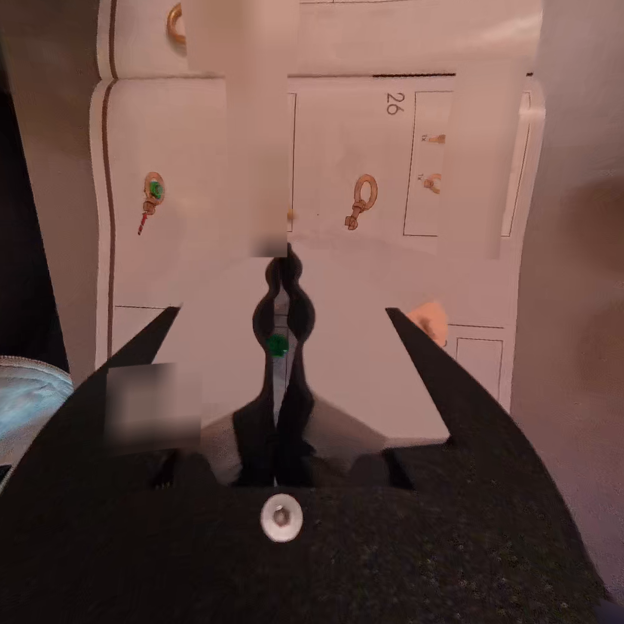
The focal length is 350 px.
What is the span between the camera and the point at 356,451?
0.069 m

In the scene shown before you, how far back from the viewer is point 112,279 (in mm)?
147

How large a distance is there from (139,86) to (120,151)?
2.9cm

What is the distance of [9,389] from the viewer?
190 millimetres

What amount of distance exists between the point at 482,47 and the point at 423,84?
0.084 ft

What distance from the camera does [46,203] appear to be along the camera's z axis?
0.143 meters

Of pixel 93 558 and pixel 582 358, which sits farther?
pixel 582 358

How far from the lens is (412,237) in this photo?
0.469 ft

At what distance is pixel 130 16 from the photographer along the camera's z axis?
0.427 ft

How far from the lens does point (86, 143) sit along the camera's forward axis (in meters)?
0.139

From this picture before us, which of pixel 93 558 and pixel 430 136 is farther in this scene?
pixel 430 136

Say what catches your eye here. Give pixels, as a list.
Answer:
- green stud (277, 344)

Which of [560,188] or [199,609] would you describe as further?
[560,188]

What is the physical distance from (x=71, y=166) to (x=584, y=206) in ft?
0.704

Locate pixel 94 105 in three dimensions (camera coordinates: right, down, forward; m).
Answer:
(-0.095, -0.092, 0.135)

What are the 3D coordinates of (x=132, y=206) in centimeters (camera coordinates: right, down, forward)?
(-8.0, -4.8, 14.2)

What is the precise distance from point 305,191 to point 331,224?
0.018 m

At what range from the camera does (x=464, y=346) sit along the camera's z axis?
5.87 inches
